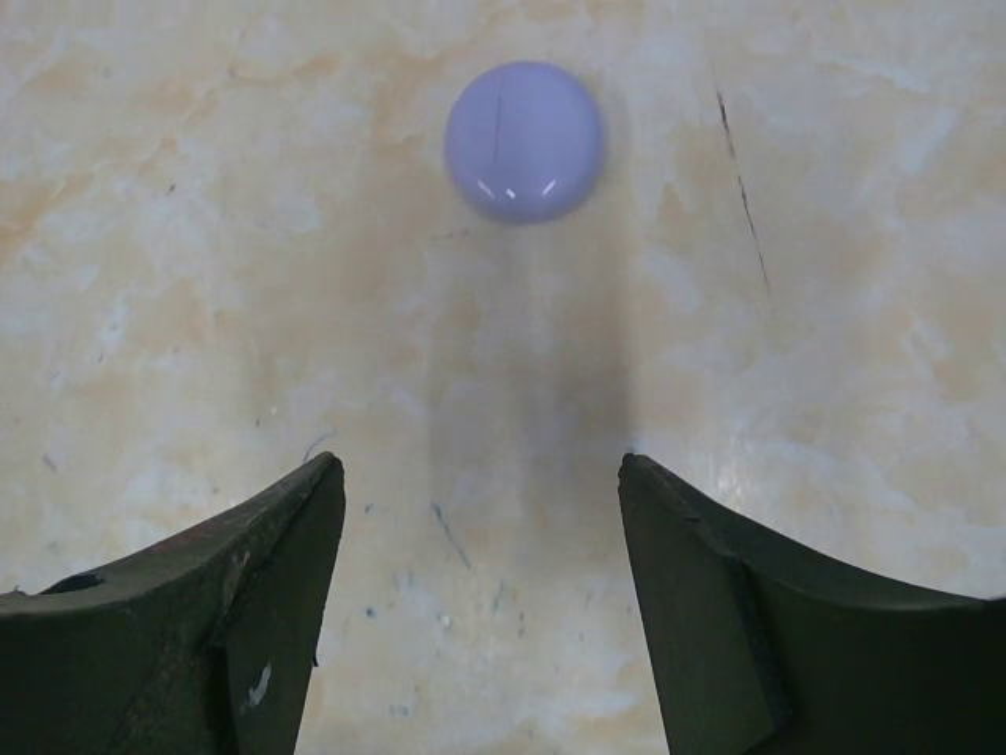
Relative to the camera, the pale purple round charging case near (525, 126) sits at a depth of 18.4 cm.
The estimated width of the pale purple round charging case near (525, 126) is 4.9 cm.
